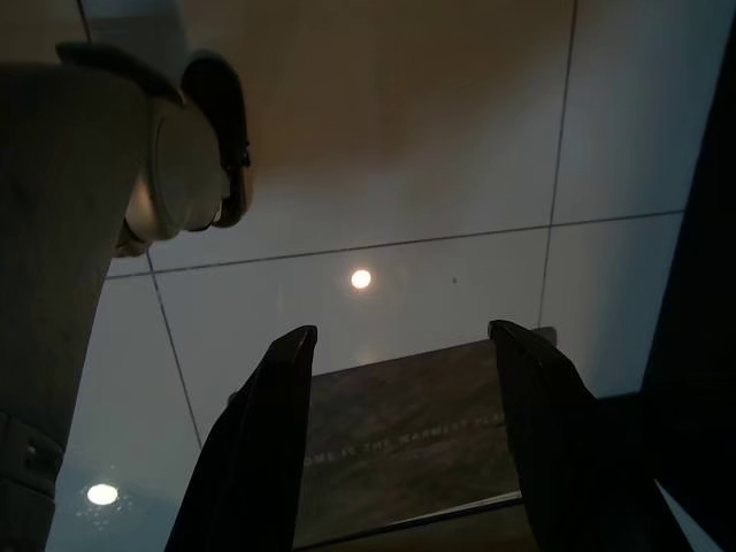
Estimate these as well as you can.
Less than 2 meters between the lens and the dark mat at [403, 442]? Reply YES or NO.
YES.
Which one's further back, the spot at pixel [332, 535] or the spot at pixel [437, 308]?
spot at pixel [332, 535]
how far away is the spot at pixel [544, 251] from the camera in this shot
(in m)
0.689
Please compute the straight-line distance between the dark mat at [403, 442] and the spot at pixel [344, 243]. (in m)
0.368
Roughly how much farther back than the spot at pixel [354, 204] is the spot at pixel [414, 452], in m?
0.173
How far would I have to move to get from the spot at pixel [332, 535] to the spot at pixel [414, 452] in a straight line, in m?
0.213
